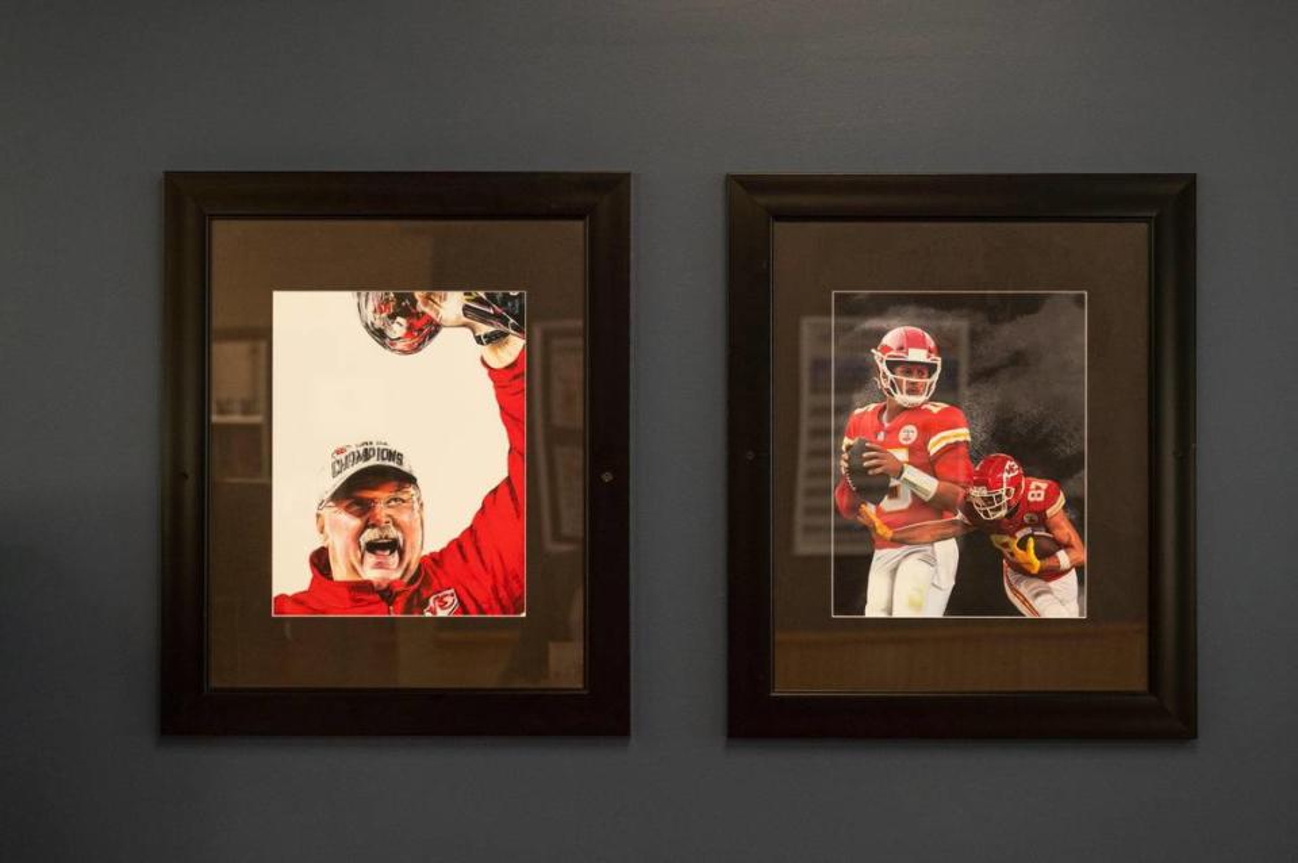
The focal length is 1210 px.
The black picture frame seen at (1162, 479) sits 1.28 metres from the camera.
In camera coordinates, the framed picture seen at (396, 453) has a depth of 1.28 metres.
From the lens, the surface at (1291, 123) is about 1.29 metres away.
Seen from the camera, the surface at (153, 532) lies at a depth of 1.30 metres.
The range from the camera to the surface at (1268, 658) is 1.29 metres.
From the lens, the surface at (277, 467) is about 1.29 metres away.
